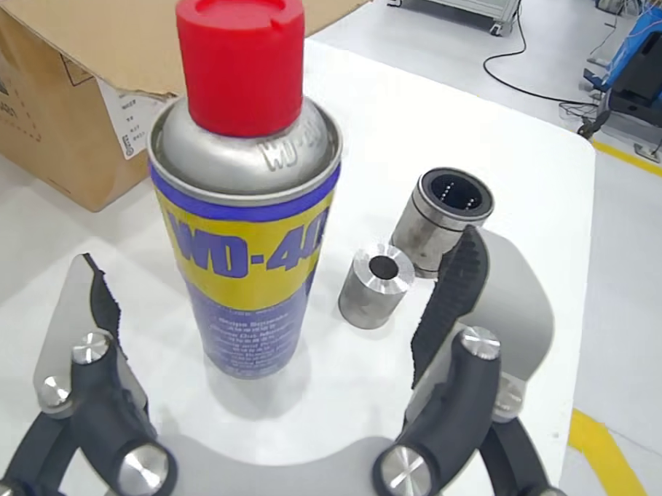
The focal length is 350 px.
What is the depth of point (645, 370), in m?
0.86
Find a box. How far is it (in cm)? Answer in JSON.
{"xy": [31, 22], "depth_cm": 16.5}
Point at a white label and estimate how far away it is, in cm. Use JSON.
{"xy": [132, 113], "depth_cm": 27.0}
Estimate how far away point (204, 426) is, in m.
0.20
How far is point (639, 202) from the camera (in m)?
1.33
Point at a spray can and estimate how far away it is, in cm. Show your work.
Pixel: (245, 158)
Opposite edges: (149, 160), (331, 198)
Size in the image = √((331 - 149)² + (198 - 160)²) = 186 px
Real size ≈ 5.3 cm
Distance = focal length × real size / size in the image = 350 × 5.3 / 186 = 10.0 cm
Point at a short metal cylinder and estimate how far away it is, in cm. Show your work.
Pixel: (381, 273)
Opposite edges: (348, 321), (397, 248)
Size in the image = √((397 - 348)² + (321 - 248)²) = 88 px
Real size ≈ 5.9 cm
Distance = focal length × real size / size in the image = 350 × 5.9 / 88 = 23.5 cm
